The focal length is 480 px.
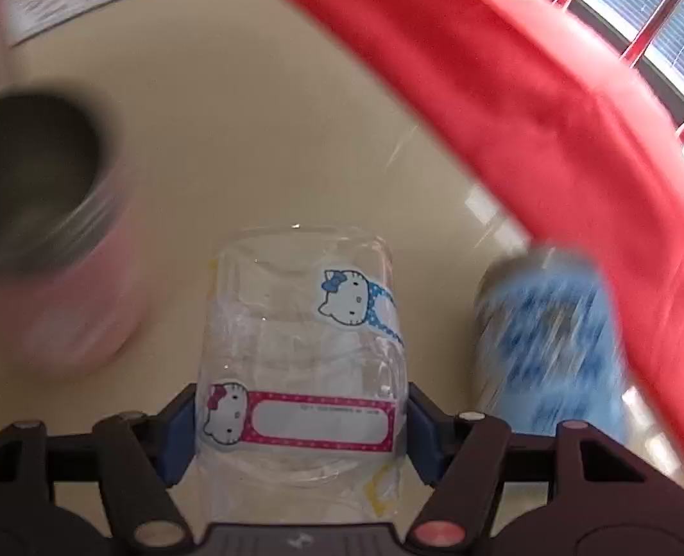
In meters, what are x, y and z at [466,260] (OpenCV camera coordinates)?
(0.084, -0.011, 0.312)

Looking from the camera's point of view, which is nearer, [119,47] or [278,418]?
[278,418]

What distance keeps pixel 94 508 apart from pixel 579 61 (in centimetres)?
58.4

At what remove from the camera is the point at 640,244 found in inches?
14.80

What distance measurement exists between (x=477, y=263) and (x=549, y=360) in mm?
122

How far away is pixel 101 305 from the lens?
6.39 inches

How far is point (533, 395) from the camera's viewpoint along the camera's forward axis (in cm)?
19.7

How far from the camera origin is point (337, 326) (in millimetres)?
117

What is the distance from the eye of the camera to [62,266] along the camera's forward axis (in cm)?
12.6

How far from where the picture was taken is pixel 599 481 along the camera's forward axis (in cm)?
7.7

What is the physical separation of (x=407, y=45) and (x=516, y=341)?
32.2 cm

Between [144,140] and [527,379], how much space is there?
26.7 cm

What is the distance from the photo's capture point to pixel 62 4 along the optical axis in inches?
13.07

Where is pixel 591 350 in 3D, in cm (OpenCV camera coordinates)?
(11.7, 3.3, 19.8)

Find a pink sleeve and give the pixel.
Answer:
(31,216)

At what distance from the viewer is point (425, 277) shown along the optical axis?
295 mm

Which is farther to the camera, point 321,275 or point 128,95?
point 128,95

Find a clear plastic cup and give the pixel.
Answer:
[301, 370]

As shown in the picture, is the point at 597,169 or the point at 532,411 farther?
the point at 597,169
